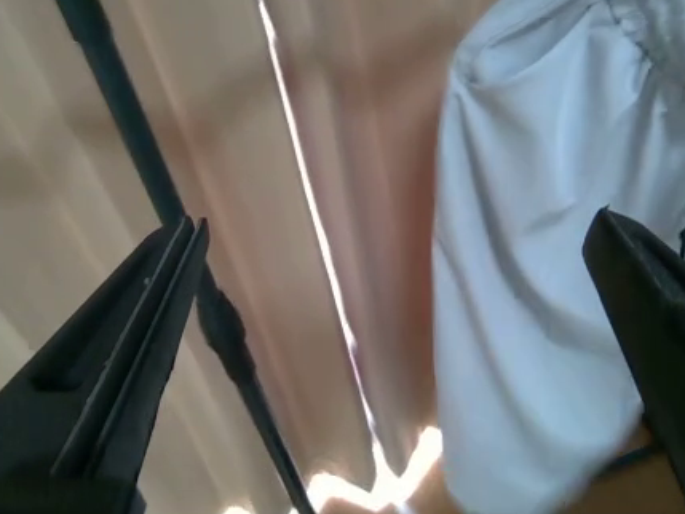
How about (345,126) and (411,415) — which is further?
(411,415)

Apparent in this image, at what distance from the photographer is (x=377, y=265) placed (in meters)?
0.763

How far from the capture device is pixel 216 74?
54.7 centimetres

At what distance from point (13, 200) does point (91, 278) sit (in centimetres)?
13.2

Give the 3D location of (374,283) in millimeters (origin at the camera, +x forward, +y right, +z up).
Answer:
(776, 48, -40)

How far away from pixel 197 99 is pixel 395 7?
9.44 inches

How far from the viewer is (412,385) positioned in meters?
0.975

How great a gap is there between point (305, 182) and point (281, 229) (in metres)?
0.078

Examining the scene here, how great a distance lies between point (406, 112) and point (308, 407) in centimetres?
56.9

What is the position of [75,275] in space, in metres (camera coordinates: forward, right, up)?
(0.635, -0.324, -0.022)

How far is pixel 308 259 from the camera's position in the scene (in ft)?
2.340

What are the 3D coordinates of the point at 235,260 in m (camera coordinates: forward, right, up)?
(0.719, -0.147, -0.006)

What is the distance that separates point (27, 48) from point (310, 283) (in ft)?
1.401

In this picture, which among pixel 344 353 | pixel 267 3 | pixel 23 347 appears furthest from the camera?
pixel 344 353

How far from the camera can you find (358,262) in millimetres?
734

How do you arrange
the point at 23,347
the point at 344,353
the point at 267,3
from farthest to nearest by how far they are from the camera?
the point at 344,353 > the point at 23,347 > the point at 267,3

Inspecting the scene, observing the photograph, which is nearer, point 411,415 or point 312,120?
point 312,120

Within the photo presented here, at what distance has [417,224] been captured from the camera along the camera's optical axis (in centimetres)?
75.0

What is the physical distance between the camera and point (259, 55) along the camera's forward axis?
0.536 m

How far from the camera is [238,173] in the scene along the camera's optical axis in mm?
624

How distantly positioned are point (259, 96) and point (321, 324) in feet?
1.218

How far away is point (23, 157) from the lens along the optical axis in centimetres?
54.2

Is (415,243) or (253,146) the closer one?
(253,146)
